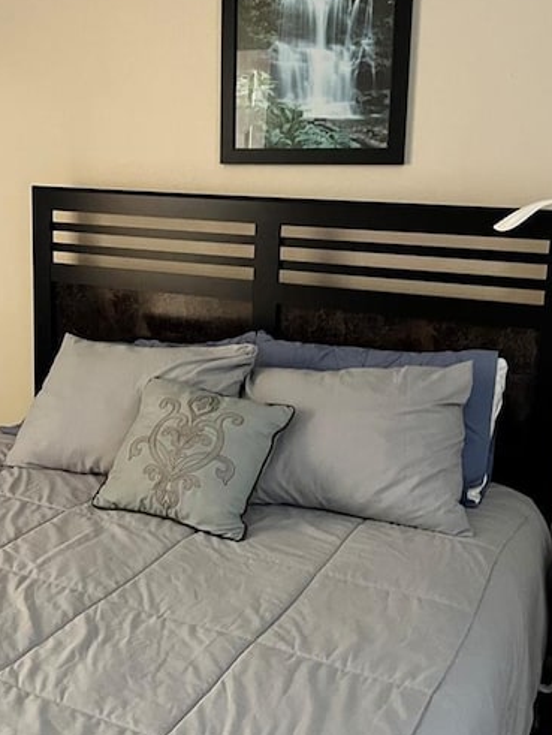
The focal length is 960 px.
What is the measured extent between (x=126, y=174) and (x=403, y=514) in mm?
1402

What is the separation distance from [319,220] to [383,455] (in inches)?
28.8

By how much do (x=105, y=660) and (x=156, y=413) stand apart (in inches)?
32.2

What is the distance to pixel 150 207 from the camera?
9.15 feet

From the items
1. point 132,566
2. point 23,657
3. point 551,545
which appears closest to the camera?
point 23,657

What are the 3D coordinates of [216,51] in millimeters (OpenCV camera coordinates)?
(-173, -903, 2751)

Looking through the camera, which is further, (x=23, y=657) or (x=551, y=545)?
(x=551, y=545)

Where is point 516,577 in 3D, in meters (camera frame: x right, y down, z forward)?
(0.50, 0.44, 2.06)

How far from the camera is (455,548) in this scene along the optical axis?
209 centimetres

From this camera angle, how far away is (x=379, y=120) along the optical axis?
2.60 m

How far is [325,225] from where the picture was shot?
8.60 ft

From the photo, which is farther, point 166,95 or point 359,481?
point 166,95

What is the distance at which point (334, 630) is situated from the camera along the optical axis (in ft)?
5.63

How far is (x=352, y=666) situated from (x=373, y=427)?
2.46 ft

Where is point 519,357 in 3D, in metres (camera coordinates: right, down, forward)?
(0.61, -0.03, 2.48)

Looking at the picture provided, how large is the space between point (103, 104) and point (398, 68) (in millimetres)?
925

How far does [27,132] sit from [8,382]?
0.84m

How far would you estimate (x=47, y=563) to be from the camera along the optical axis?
76.5 inches

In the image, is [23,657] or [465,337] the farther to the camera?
[465,337]

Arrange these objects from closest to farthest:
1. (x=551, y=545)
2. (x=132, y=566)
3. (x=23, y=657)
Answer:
1. (x=23, y=657)
2. (x=132, y=566)
3. (x=551, y=545)

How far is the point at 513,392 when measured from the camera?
250cm

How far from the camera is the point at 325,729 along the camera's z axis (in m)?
1.41

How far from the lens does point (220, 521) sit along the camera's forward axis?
2.12 meters
